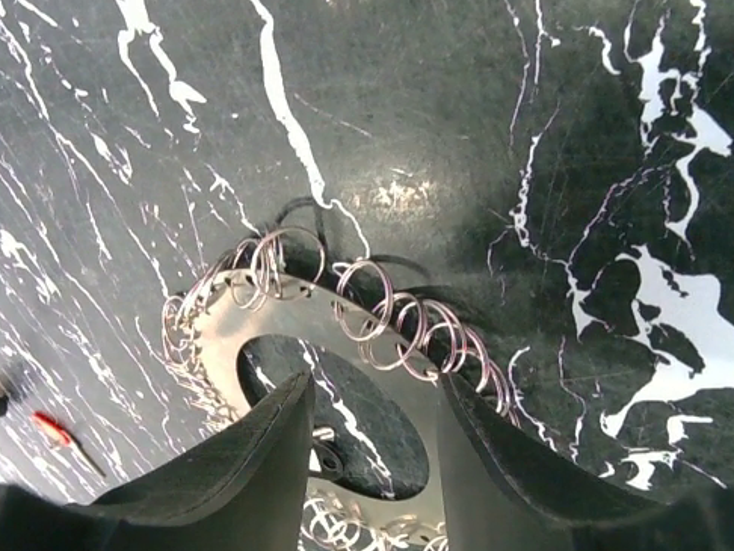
The spot at column 228, row 58 is how far from the camera?
[A] 25.5cm
[B] 15.9cm
[C] 66.1cm
[D] 41.1cm
[B] 15.9cm
At what distance from the camera does the spot at column 44, row 29 appear?
[A] 12.6cm
[B] 19.6cm
[B] 19.6cm
What's the camera depth reading for the spot at column 364, row 248?
[A] 30.4cm
[B] 16.9cm
[C] 9.4cm
[B] 16.9cm
Give me the range from the camera to the spot at column 172, row 62.
[A] 17.1cm
[B] 8.1cm
[A] 17.1cm
Range to the spot at column 712, row 27?
[A] 9.7cm
[B] 2.1cm
[C] 4.5cm
[A] 9.7cm
Taking depth into account, what's the distance between the spot at column 172, row 62 and the spot at column 559, row 130?
[A] 35.0cm
[B] 19.7cm
[C] 62.1cm
[D] 11.1cm
[D] 11.1cm
Estimate, in the real 3D scene, the distance from the spot at column 391, row 492 to the spot at column 364, row 248.
[A] 19.4cm
[B] 11.7cm
[B] 11.7cm
Could you tell me how far apart the spot at column 44, row 29 and the spot at column 228, row 58 really are?
[A] 3.9cm
[B] 8.0cm
[B] 8.0cm
